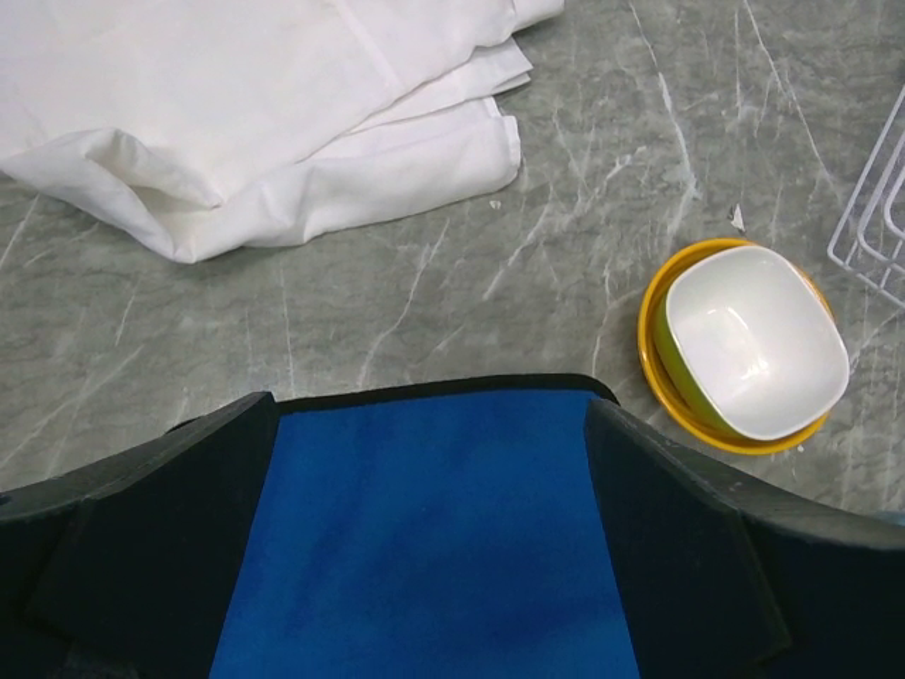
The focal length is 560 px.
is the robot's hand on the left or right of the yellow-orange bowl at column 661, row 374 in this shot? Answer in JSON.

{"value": "left"}

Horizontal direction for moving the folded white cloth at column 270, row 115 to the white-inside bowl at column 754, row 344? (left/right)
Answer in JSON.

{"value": "right"}

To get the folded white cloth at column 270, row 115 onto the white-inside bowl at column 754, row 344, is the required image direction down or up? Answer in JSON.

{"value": "down"}

